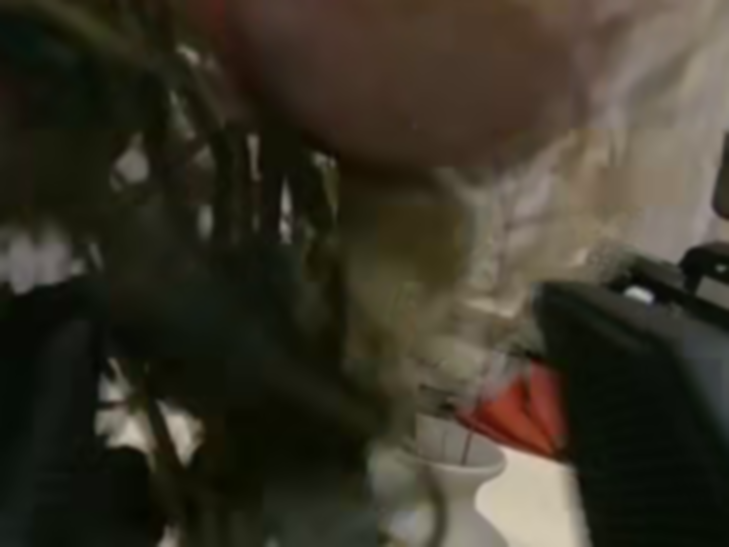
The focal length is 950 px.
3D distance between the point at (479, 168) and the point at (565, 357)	2.1 centimetres
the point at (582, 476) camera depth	9.6 centimetres
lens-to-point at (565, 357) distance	9.3 centimetres
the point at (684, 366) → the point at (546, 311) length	1.9 centimetres
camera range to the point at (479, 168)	9.8 centimetres
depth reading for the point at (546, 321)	9.5 centimetres
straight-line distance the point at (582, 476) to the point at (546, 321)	1.6 centimetres
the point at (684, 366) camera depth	7.8 centimetres
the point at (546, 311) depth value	9.5 centimetres
